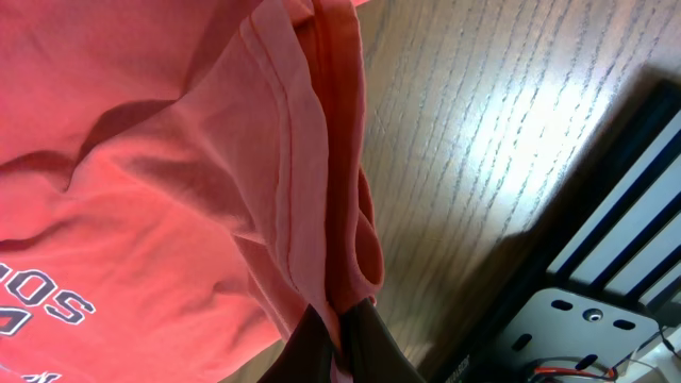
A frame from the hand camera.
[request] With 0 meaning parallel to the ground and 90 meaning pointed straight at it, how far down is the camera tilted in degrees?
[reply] 59
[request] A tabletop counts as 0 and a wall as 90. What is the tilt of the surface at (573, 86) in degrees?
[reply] 0
